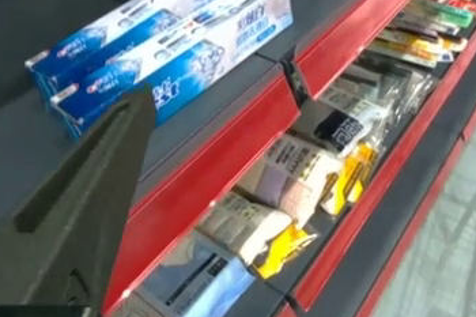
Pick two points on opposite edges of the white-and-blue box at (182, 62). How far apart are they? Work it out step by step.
Physical size ≈ 4.7 cm
Opposite edges: (165, 33), (200, 93)
Size in pixels = √((200 - 165)² + (93 - 33)²) = 69 px
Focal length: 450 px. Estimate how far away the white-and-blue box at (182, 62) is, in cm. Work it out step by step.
Depth = focal length · physical size / size in pixels = 450 · 4.7 / 69 = 30.7 cm
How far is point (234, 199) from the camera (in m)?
0.731
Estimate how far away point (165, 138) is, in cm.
29.6
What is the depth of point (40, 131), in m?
0.310
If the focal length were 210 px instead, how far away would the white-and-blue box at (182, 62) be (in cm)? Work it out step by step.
Depth = focal length · physical size / size in pixels = 210 · 4.7 / 69 = 14.3 cm
